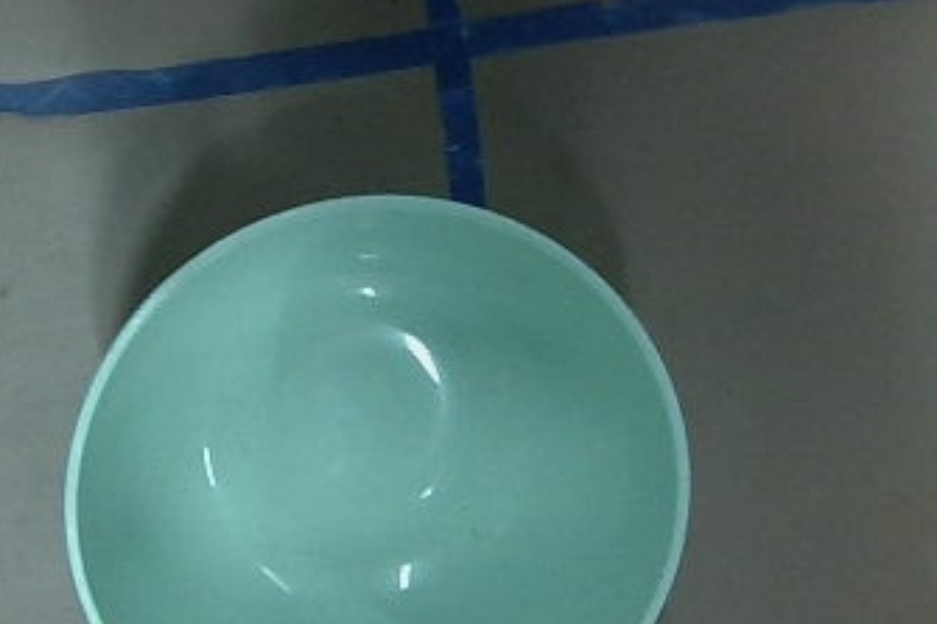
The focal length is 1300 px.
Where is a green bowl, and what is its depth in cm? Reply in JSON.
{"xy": [381, 457], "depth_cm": 37.0}
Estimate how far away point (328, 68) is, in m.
0.355
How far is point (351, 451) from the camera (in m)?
0.369
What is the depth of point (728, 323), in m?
0.384
